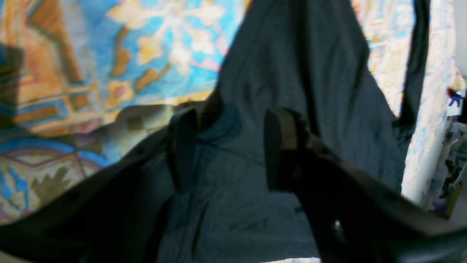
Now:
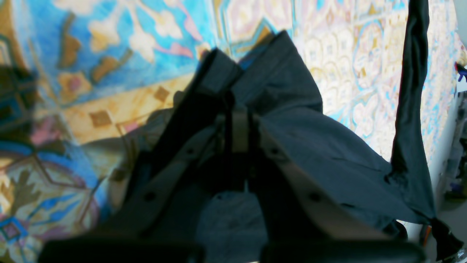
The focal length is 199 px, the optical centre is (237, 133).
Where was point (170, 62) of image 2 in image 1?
[200, 76]
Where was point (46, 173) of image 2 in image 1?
[83, 170]
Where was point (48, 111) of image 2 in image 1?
[93, 115]
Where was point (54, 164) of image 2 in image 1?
[91, 162]
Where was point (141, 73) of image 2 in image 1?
[175, 85]
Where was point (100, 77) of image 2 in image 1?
[142, 87]
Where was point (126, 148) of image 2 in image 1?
hidden
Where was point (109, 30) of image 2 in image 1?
[154, 45]
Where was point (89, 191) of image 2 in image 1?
hidden
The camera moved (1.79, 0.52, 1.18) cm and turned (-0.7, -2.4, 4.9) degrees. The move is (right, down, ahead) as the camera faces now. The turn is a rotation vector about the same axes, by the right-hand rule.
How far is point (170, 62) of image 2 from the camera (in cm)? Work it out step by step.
Same point in image 1: (200, 76)
Lens distortion: small
Corrected for the turn = (200, 76) rotated by (0.7, 2.4, -4.9) degrees = (204, 77)
Shift in x = 204 - 170 = 34 px
Pixels from centre = 204 - 237 = -33 px
Depth = (focal length * move right - pixels from centre * move ahead) / shift = (199 * 1.79 - (-33) * 1.18) / 34 = (356.21 - (-38.94)) / 34 = 395.15 / 34 = 11.6 cm
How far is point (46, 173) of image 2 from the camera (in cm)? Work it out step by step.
Same point in image 1: (83, 170)
Lens distortion: small
Corrected for the turn = (83, 170) rotated by (0.7, 2.4, -4.9) degrees = (100, 179)
Shift in x = 100 - 46 = 54 px
Pixels from centre = 100 - 237 = -137 px
Depth = (focal length * move right - pixels from centre * move ahead) / shift = (199 * 1.79 - (-137) * 1.18) / 54 = (356.21 - (-161.66)) / 54 = 517.87 / 54 = 9.6 cm
